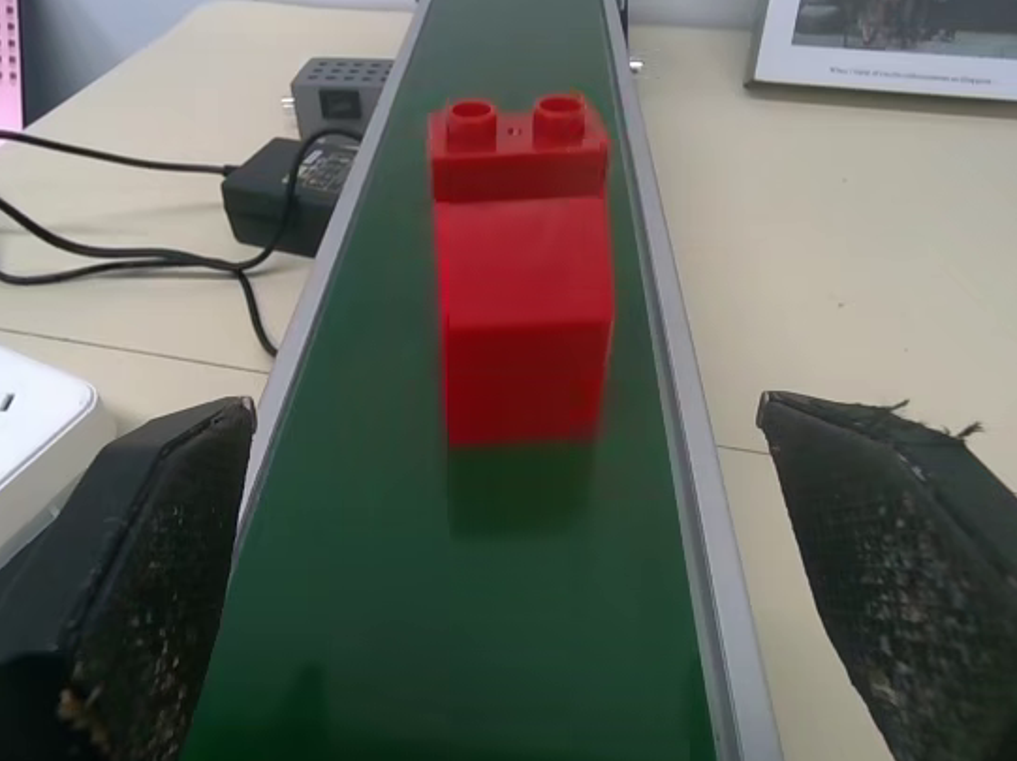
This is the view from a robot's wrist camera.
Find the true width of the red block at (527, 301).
approximately 3.2cm
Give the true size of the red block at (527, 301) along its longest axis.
approximately 6.5cm
